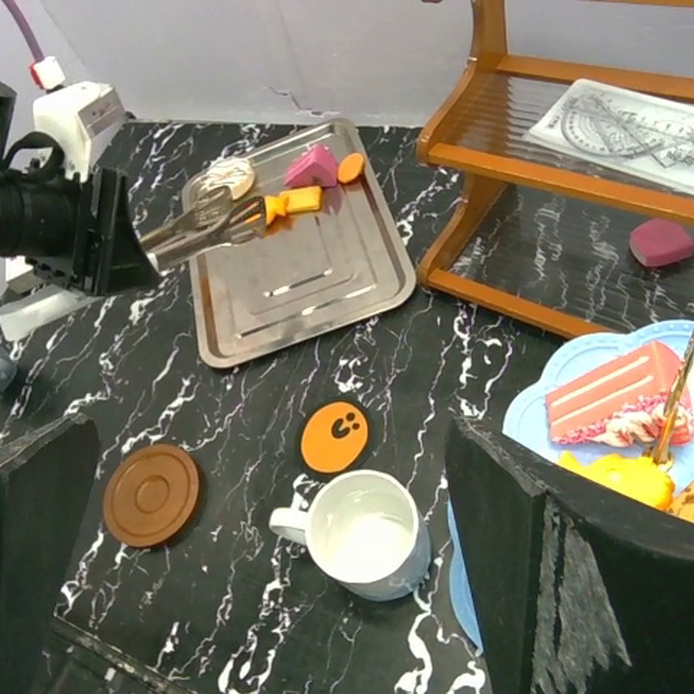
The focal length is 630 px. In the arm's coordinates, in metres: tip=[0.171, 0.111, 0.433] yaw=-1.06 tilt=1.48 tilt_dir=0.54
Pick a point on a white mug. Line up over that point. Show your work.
White mug: pixel (359, 528)
Going straight down, the gripper lands at: (474, 667)
Error right in the image ≈ -0.072 m
Error up in the image ≈ 0.105 m
Image right, in the arm's axes = (cos(yaw), sin(yaw)) = (cos(-1.06), sin(-1.06)) = (0.489, -0.872)
Image up, in the arm's axes = (-sin(yaw), cos(yaw)) = (0.872, 0.489)
Move = error right × image right + error up × image up = -0.072 × (0.489, -0.872) + 0.105 × (0.872, 0.489) = (0.056, 0.114) m
Goal = tip + move = (0.171, 0.111) + (0.056, 0.114) = (0.227, 0.225) m
Distance to move = √(0.056² + 0.114²) = 0.127 m
Lined up before moving (within 0.02 m)? 0.127 ≥ 0.02, so no
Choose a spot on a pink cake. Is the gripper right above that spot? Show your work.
Pink cake: pixel (606, 408)
Going straight down, the gripper lands at: (474, 667)
Error right in the image ≈ 0.107 m
Error up in the image ≈ 0.085 m
Image right, in the arm's axes = (cos(yaw), sin(yaw)) = (cos(-1.06), sin(-1.06)) = (0.489, -0.872)
Image up, in the arm's axes = (-sin(yaw), cos(yaw)) = (0.872, 0.489)
Move = error right × image right + error up × image up = 0.107 × (0.489, -0.872) + 0.085 × (0.872, 0.489) = (0.126, -0.052) m
Goal = tip + move = (0.171, 0.111) + (0.126, -0.052) = (0.297, 0.059) m
Distance to move = √(0.126² + (-0.052)²) = 0.136 m
Lined up (within 0.02 m)? 0.136 ≥ 0.02, so no
